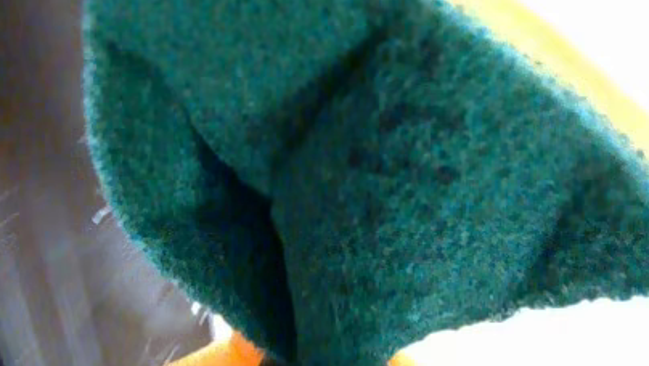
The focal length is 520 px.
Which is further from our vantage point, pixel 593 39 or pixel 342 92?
pixel 593 39

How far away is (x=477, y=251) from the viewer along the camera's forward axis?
0.065 metres

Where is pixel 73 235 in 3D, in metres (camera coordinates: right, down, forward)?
(-0.066, 0.014, 0.138)

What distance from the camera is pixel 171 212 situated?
74 millimetres

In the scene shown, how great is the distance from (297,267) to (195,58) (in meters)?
0.030

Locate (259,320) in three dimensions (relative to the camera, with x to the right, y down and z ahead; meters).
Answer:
(-0.009, 0.020, 0.076)

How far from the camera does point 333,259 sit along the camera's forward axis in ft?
0.223

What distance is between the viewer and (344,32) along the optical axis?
0.196 feet

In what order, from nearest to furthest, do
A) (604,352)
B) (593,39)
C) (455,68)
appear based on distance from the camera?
(455,68)
(593,39)
(604,352)

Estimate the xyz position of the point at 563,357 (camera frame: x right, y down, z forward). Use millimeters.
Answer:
(77, 56, 170)

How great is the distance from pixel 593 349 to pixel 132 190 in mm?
160

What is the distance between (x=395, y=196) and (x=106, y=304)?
0.373ft

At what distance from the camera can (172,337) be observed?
0.154 metres

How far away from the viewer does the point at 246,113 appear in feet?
0.221

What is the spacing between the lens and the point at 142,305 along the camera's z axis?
14.9cm

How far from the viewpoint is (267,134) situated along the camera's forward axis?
6.9 cm

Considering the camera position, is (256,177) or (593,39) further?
(593,39)

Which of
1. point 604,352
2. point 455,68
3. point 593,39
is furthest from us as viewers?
point 604,352

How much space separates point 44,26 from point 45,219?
0.162 ft

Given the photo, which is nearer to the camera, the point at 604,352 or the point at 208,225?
the point at 208,225

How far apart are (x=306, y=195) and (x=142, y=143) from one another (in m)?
0.023

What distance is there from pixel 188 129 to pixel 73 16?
0.068 m

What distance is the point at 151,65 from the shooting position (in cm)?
6.5
